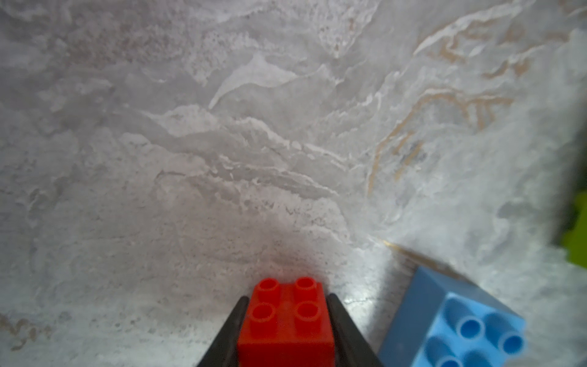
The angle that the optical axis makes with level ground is 83°.
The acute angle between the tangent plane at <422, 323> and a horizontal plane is 87°.
